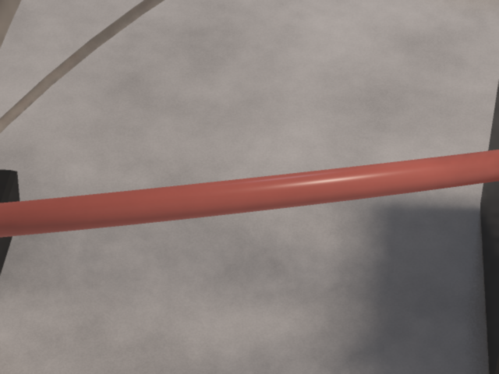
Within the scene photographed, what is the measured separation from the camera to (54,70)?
2.022 ft

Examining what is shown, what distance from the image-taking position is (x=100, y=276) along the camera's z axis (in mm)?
642

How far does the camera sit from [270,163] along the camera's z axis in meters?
0.705

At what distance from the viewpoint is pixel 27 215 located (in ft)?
1.561

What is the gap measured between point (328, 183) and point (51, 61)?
0.311m

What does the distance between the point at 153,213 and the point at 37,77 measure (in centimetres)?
29.6

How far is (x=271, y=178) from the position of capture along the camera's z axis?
1.584 feet

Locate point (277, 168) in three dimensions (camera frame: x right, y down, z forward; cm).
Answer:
(1.3, -0.8, 70.2)

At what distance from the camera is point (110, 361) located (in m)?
0.604

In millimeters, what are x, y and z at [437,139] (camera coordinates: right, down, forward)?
(87, -22, 723)

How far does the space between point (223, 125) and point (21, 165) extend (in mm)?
96

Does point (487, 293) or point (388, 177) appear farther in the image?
point (487, 293)

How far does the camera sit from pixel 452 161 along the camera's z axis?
0.511m

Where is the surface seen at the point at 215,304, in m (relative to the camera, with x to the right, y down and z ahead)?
(-0.014, 0.047, 0.631)

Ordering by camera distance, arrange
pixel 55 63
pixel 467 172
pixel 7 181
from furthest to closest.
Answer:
1. pixel 55 63
2. pixel 7 181
3. pixel 467 172

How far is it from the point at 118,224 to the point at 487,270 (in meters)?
0.208

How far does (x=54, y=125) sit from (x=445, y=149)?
0.594ft

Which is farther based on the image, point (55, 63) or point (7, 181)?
point (55, 63)

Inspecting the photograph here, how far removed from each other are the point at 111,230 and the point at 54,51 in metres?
0.143

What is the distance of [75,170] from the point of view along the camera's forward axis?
698mm

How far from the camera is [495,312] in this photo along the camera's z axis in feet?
1.948

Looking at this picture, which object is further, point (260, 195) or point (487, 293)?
point (487, 293)

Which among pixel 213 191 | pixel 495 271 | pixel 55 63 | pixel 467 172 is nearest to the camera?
pixel 213 191
